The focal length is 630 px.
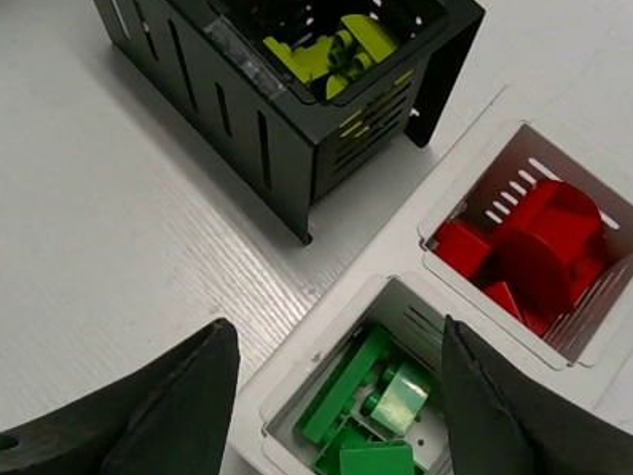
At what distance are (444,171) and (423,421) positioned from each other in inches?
5.57

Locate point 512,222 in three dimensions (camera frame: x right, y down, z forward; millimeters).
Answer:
(87, -7, 273)

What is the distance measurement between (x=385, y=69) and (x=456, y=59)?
0.209ft

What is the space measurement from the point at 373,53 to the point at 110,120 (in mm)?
177

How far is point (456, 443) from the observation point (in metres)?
0.122

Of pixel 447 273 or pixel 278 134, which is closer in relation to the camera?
pixel 447 273

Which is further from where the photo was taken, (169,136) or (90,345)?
(169,136)

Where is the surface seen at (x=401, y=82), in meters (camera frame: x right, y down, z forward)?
(0.042, -0.076, 0.309)

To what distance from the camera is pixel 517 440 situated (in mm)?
77

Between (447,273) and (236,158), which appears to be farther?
(236,158)

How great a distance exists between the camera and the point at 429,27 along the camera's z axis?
0.277 m

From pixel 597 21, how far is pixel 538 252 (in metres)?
0.262

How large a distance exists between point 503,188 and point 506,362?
21.3 centimetres

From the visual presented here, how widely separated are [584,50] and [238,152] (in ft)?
0.858

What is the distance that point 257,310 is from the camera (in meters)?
0.364

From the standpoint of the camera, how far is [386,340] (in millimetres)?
304

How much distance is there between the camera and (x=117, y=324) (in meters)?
0.358

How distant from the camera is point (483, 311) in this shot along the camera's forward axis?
0.769 ft

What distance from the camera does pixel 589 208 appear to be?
0.890 feet

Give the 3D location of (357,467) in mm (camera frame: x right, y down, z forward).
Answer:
(18, 99, 263)

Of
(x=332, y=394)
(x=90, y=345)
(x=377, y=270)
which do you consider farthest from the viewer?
(x=90, y=345)

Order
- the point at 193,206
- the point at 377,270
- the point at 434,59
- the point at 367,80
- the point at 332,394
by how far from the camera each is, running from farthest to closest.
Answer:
the point at 193,206
the point at 434,59
the point at 332,394
the point at 367,80
the point at 377,270

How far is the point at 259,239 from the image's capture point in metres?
0.379
